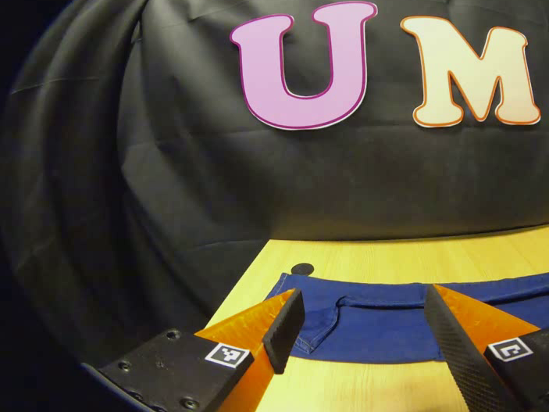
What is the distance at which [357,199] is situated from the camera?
0.551 metres

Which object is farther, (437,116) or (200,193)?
(200,193)

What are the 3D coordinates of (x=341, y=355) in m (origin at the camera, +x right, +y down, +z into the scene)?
(0.076, 0.259, 0.308)

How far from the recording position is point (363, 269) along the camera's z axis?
52.0 cm

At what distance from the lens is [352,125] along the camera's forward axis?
46.6cm

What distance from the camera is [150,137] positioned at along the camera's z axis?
0.654 metres

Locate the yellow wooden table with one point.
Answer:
[361, 401]

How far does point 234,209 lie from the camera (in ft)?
2.255

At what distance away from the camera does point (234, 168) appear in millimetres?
617

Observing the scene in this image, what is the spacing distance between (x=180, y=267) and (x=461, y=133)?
1000mm

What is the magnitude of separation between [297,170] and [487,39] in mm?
572

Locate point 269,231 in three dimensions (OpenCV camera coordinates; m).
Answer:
(-0.015, 0.081, 0.702)

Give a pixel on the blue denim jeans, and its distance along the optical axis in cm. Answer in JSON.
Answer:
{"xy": [404, 326], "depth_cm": 32.7}

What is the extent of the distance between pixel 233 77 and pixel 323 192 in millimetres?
375

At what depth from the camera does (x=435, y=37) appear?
12.55 inches

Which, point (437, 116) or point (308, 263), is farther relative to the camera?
point (308, 263)

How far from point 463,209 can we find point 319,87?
1.540ft

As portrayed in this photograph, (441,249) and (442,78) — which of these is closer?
(442,78)

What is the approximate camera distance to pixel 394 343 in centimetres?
29.8
